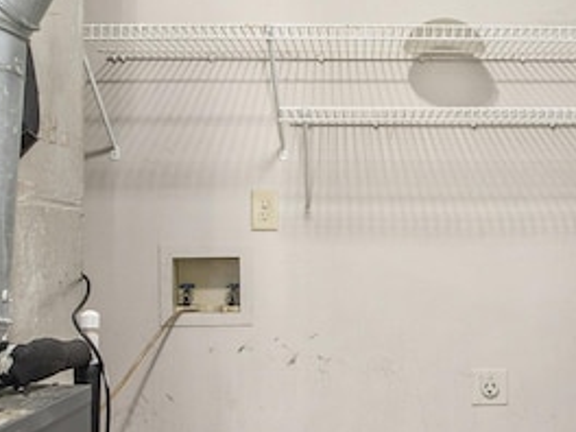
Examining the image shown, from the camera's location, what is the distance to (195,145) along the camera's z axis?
2.24 meters

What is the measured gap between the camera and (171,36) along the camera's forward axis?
84.5 inches

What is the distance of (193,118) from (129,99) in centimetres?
21

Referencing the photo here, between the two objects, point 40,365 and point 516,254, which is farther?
point 516,254

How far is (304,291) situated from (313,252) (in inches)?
5.1

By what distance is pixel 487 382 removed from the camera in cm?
208

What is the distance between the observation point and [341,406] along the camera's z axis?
2143 millimetres

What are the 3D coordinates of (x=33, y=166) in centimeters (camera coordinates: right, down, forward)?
(-57, -11, 166)

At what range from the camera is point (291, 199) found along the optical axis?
219 centimetres

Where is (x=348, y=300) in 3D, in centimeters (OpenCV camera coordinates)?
(20, 27, 216)

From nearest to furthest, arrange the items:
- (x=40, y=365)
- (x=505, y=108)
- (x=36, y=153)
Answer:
(x=40, y=365) → (x=36, y=153) → (x=505, y=108)

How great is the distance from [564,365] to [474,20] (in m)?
1.15

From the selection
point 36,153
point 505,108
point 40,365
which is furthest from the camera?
point 505,108

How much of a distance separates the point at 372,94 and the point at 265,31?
384mm

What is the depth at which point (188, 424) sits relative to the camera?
7.20 ft

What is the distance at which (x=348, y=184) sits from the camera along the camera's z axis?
2.16 m

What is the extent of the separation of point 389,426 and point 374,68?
115cm

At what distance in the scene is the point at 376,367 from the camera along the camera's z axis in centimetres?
214

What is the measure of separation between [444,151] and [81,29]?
1112 millimetres

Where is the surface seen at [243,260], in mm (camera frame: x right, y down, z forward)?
(-134, 147, 2204)

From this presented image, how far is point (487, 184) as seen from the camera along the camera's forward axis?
210cm

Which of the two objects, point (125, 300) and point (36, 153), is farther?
point (125, 300)

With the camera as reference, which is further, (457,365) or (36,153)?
(457,365)
